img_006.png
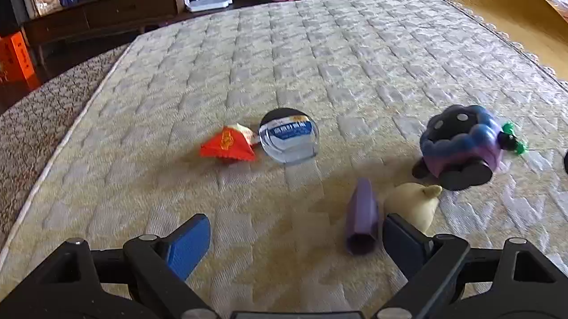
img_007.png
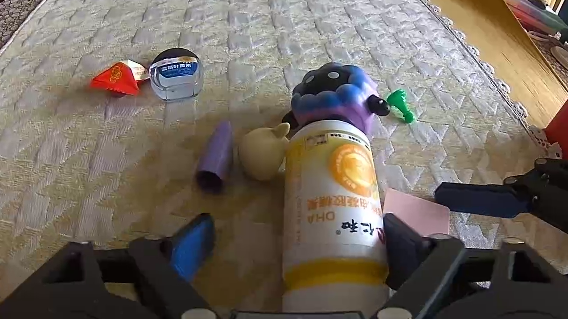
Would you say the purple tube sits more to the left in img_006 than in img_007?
no
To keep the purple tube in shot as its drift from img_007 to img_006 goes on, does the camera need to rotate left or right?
right
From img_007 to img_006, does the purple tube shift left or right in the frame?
right
